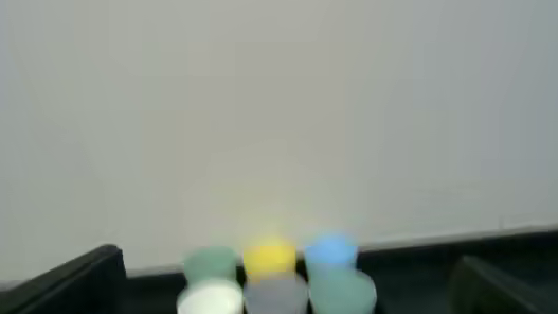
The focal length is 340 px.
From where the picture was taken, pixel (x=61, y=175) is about 52.5 cm away.
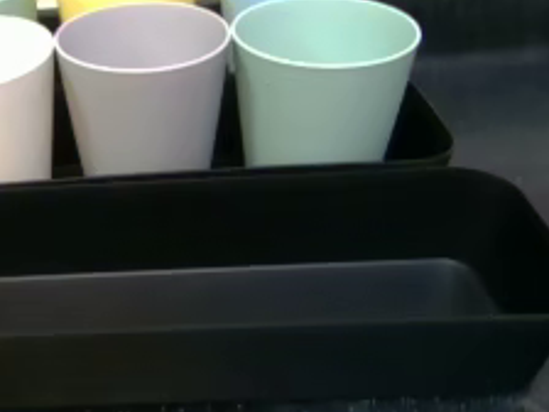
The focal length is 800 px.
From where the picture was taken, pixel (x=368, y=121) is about 34.9 cm away.
